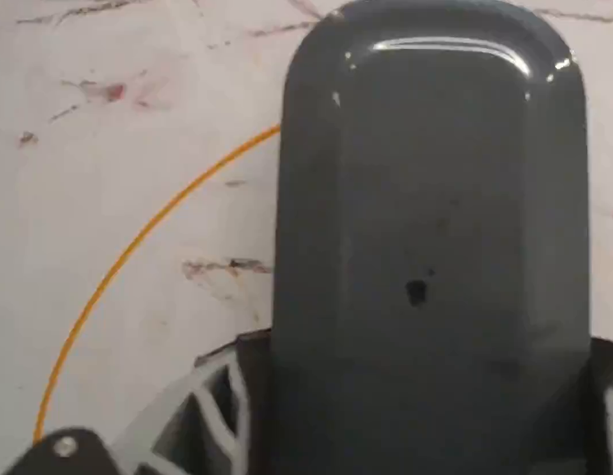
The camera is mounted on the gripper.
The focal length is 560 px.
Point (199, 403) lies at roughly 4 in from the camera.
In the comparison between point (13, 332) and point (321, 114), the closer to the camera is point (321, 114).
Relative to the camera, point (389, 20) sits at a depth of 4 in.
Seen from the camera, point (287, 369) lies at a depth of 4 in.
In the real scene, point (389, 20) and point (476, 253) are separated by 2 in, point to point.
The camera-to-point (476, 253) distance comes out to 4 in.
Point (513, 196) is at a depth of 4 in.
